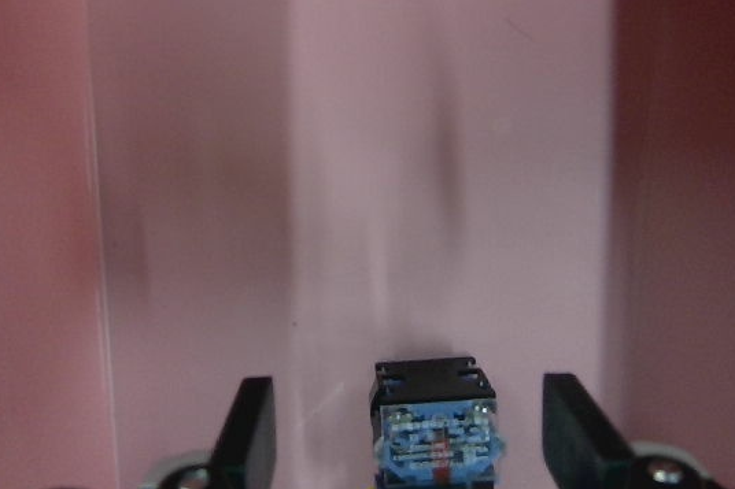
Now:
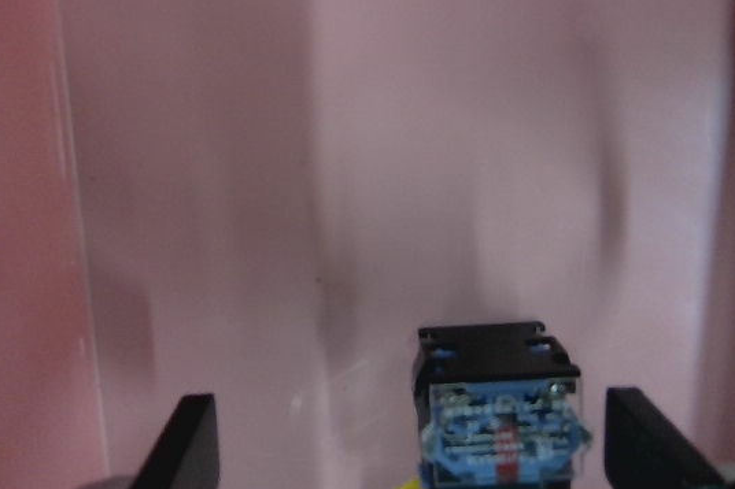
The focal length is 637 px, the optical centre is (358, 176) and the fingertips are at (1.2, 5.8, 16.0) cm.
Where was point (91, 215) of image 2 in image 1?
[112, 273]
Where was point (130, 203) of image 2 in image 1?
[145, 263]
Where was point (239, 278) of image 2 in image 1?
[232, 323]
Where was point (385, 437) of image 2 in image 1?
[349, 455]
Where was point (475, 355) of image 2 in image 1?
[417, 382]
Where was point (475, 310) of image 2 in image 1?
[419, 348]
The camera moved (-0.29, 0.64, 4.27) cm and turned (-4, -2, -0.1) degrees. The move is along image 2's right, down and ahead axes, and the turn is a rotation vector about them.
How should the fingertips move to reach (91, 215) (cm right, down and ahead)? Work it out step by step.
Same point in image 1: (112, 273)
Lens distortion: small
Without the rotation = (112, 273) rotated by (4, 2, 0.1) degrees = (139, 227)
Parallax in x = 139 - 91 = 48 px
Pixels from centre = 139 - 358 = -219 px
Depth = (focal length * move right - pixels from centre * move ahead) / parallax = (637 * (-0.29) - (-219) * 4.27) / 48 = (-184.73 - (-935.13)) / 48 = 750.4 / 48 = 15.6 cm
Right of the camera = (x - centre x) * depth / focal length = (91 - 358) * 15.6 / 637 = -6.5 cm
Down from the camera = (y - centre y) * depth / focal length = (215 - 176) * 15.6 / 637 = 1.0 cm
From the fingertips = (right, down, depth) - fingertips = (-6.5, 1.0, 15.6) - (1.2, 5.8, 16.0) = (-7.7, -4.8, -0.4) cm
Between the fingers? no
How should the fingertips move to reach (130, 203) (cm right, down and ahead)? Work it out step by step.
Same point in image 1: (145, 263)
Lens distortion: small
Without the rotation = (145, 263) rotated by (4, 2, 0.1) degrees = (171, 217)
Parallax in x = 171 - 130 = 41 px
Pixels from centre = 171 - 358 = -187 px
Depth = (focal length * move right - pixels from centre * move ahead) / parallax = (637 * (-0.29) - (-187) * 4.27) / 41 = (-184.73 - (-798.49)) / 41 = 613.76 / 41 = 15.0 cm
Right of the camera = (x - centre x) * depth / focal length = (130 - 358) * 15.0 / 637 = -5.4 cm
Down from the camera = (y - centre y) * depth / focal length = (203 - 176) * 15.0 / 637 = 0.6 cm
From the fingertips = (right, down, depth) - fingertips = (-5.4, 0.6, 15.0) - (1.2, 5.8, 16.0) = (-6.6, -5.2, -1.0) cm
Between the fingers? no
